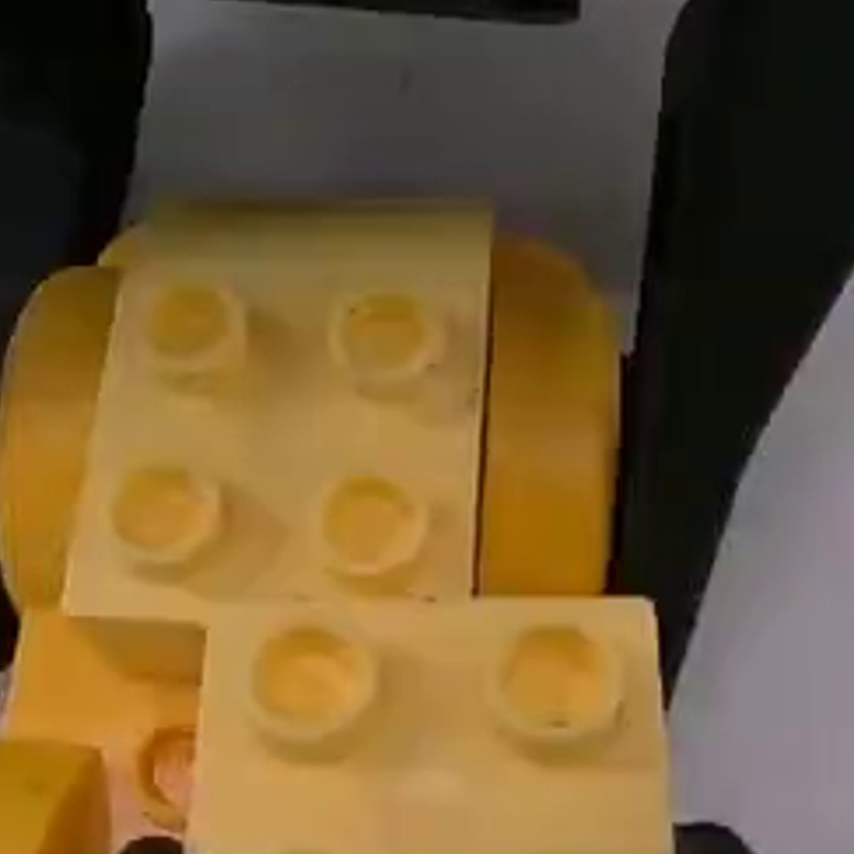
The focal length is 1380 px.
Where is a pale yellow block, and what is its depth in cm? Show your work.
Position in the image: (299, 355)
Edge pixels: (93, 430), (478, 449)
Size in the image = √((478 − 93)² + (449 − 430)²) = 385 px
Real size ≈ 3.1 cm
Distance = focal length × real size ÷ size in the image = 1380 × 3.1 ÷ 385 = 11.1 cm
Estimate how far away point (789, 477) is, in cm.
15.1
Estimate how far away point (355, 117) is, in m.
0.174
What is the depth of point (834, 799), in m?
0.136
